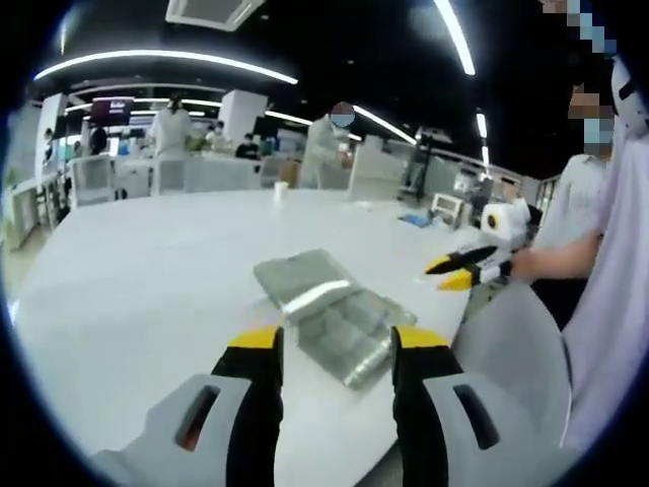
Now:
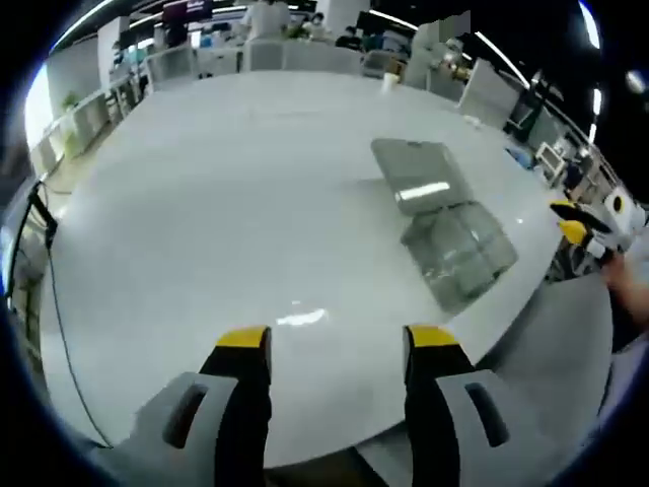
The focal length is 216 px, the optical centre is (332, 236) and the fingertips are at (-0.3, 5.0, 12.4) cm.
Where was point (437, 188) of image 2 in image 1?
[321, 291]
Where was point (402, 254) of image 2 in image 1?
[300, 357]
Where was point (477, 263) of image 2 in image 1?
[372, 344]
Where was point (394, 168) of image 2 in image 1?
[276, 287]
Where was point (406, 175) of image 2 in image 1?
[288, 288]
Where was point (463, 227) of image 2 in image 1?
[351, 317]
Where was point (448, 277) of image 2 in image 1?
[352, 362]
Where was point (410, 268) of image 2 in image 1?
[311, 367]
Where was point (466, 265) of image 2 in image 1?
[362, 348]
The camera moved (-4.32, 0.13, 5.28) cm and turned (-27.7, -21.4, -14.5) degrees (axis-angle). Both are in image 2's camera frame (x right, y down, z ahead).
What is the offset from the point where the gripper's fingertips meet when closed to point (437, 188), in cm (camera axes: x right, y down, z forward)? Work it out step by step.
Match in image 1: (321, 291)
Lens distortion: too large to triangulate
Depth by eye ≈ 29.2 cm
Right of the camera ≈ 15.8 cm
Down from the camera ≈ -7.3 cm
From the fingertips = (right, down, depth) - fingertips = (15.8, -7.3, 29.2) - (-0.3, 5.0, 12.4) = (16.1, -12.3, 16.8) cm
Between the fingers? no
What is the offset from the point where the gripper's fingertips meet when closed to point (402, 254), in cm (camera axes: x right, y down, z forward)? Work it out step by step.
Match in image 1: (300, 357)
Lens distortion: too large to triangulate
Depth by eye ≈ 25.9 cm
Right of the camera ≈ 8.7 cm
Down from the camera ≈ 2.2 cm
From the fingertips = (right, down, depth) - fingertips = (8.7, 2.2, 25.9) - (-0.3, 5.0, 12.4) = (9.0, -2.8, 13.5) cm
Between the fingers? no
